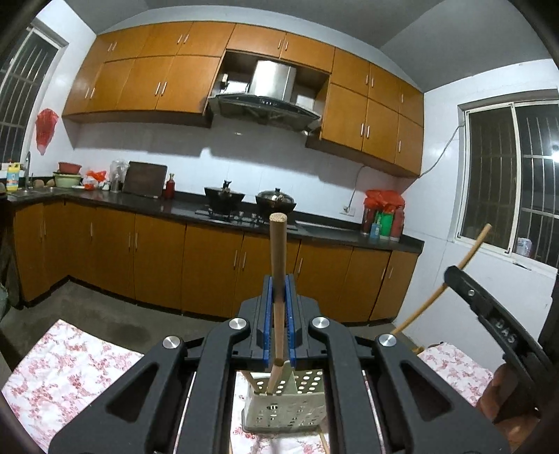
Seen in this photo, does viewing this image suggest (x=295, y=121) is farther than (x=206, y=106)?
Yes

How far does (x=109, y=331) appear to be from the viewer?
93.6 cm

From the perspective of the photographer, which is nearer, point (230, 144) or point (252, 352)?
point (252, 352)

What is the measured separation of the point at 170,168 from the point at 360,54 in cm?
210.1

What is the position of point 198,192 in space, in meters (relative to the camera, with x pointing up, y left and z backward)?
(0.306, 0.705, -1.793)

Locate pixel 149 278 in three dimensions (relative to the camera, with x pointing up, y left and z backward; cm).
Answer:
(-36.5, 91.8, -129.8)

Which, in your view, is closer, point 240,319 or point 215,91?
point 240,319

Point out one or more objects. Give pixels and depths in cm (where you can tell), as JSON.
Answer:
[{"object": "pale perforated holder", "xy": [290, 409], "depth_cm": 21.9}, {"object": "dark counter", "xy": [181, 207]}, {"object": "wooden chopstick", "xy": [278, 251], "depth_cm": 10.2}, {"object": "tablecloth", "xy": [66, 373]}]

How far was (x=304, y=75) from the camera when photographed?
1566mm

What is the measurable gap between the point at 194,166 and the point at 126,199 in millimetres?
670

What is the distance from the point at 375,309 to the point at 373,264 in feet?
1.49

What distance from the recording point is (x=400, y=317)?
1728mm

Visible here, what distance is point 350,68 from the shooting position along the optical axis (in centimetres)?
146.6

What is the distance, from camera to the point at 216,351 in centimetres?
6.1

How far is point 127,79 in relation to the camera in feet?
3.77

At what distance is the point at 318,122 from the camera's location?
60.46 inches

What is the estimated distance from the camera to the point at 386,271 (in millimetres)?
1619

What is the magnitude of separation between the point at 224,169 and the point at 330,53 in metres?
1.45
